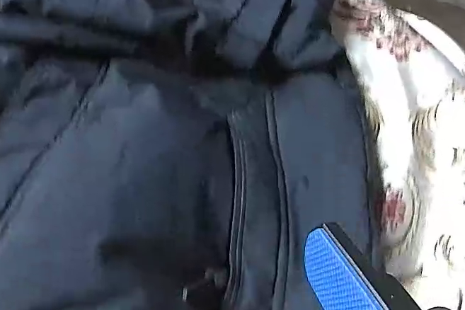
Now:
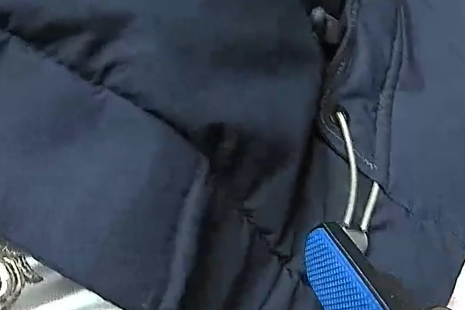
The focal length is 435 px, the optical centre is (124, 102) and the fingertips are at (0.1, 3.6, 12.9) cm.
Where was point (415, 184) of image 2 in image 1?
out of view
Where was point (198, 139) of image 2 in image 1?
out of view
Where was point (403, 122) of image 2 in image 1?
out of view
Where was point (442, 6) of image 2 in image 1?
[327, 188]
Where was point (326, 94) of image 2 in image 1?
out of view
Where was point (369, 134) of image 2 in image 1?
out of view
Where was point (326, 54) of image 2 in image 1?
[214, 301]
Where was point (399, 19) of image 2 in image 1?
[284, 228]
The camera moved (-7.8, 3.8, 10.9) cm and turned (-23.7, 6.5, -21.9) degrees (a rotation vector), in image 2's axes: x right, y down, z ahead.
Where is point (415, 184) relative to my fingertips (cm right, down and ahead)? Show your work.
Same point in image 1: out of view, so can't triangulate
Depth ≈ 13.6 cm
Right of the camera ≈ 11.1 cm
Down from the camera ≈ 3.1 cm
Offset = (right, down, depth) − fingertips = (11.1, 3.1, 13.6) − (0.1, 3.6, 12.9) = (11.0, -0.5, 0.7) cm
Between the fingers? no
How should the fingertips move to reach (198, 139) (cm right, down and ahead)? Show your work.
Same point in image 1: out of view, so can't triangulate
Depth ≈ 9.3 cm
Right of the camera = (x − centre x) × depth ÷ focal length = (198 − 124) × 9.3 ÷ 435 = 1.6 cm
Down from the camera = (y − centre y) × depth ÷ focal length = (139 − 102) × 9.3 ÷ 435 = 0.8 cm
Offset = (right, down, depth) − fingertips = (1.6, 0.8, 9.3) − (0.1, 3.6, 12.9) = (1.5, -2.8, -3.6) cm
Between the fingers? no
